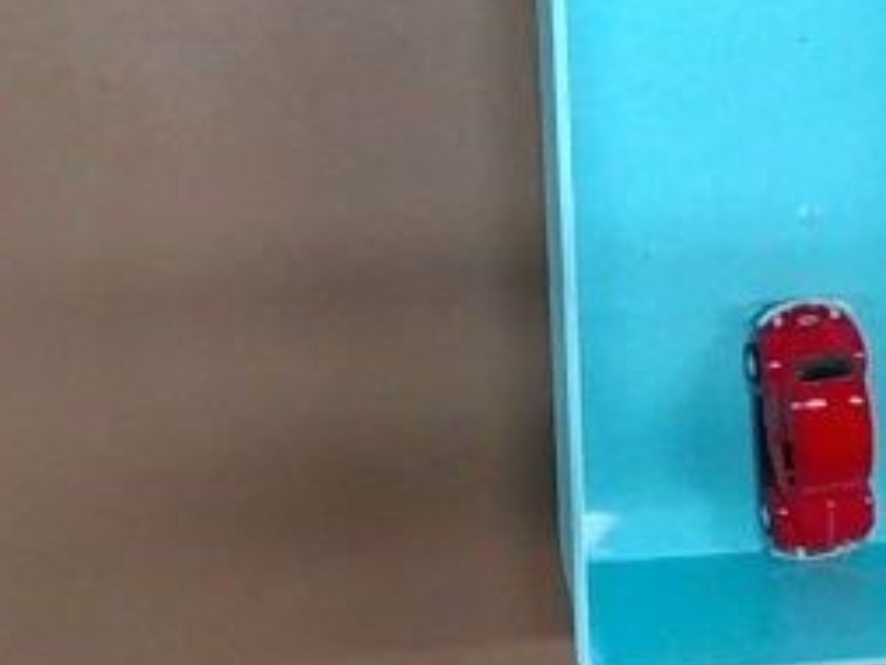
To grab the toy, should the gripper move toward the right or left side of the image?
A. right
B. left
A
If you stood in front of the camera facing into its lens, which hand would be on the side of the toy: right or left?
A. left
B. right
A
